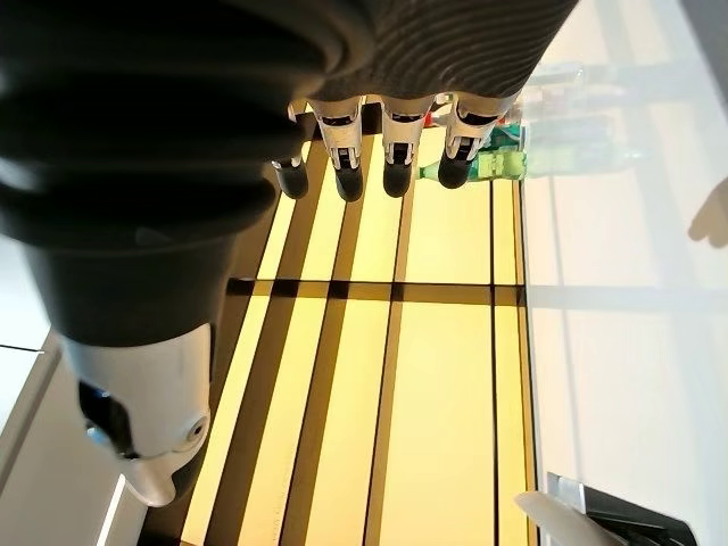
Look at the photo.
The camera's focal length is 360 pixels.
Measured from the camera, the spot at <364, 471> sits behind the spot at <173, 377> by 68.2 cm.
Measured from the camera, the spot at <329, 282> sits behind the spot at <113, 427> by 83.1 cm.
Measured from the camera, the spot at <299, 365> sits behind the spot at <172, 237> by 80.4 cm.
The distance separating the spot at <329, 282> and the spot at <364, 471> is roughly 44.1 cm.
Measured in 3D, the distance from the spot at <172, 237> to the spot at <347, 296> is 84.0 cm.
The camera sees the spot at <347, 296> at a depth of 90.3 cm.
